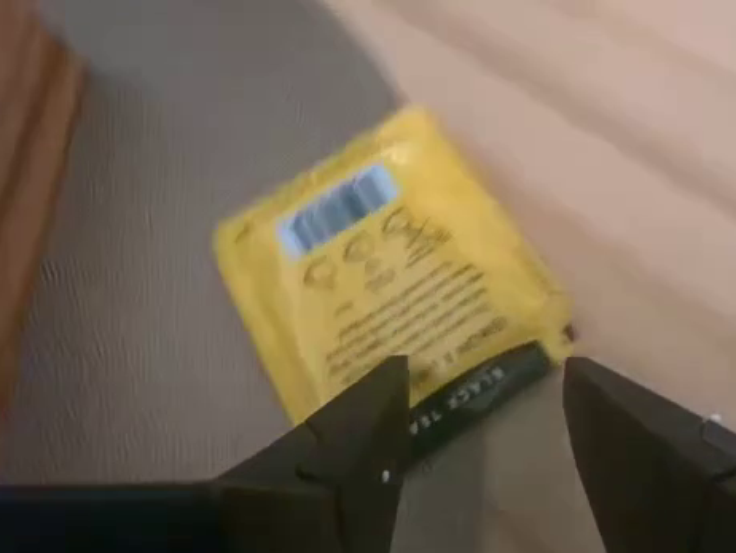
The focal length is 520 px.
How far away is the yellow tea packet at (392, 287) from the hand's fingertips (inches)? Tell me briefly.
approx 1.2 inches
